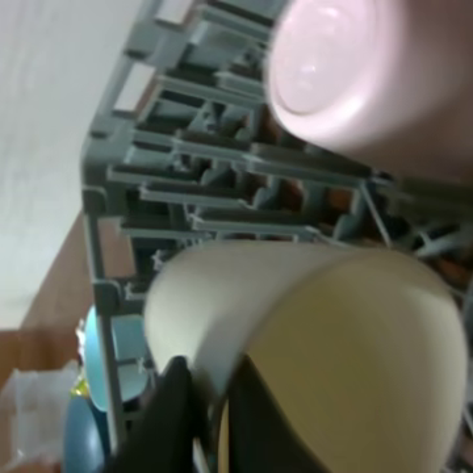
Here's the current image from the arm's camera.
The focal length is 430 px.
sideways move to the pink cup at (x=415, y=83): Right: 5.9cm.
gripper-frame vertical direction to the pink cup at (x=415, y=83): Up.
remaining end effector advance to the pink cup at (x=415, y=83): 5.4cm.
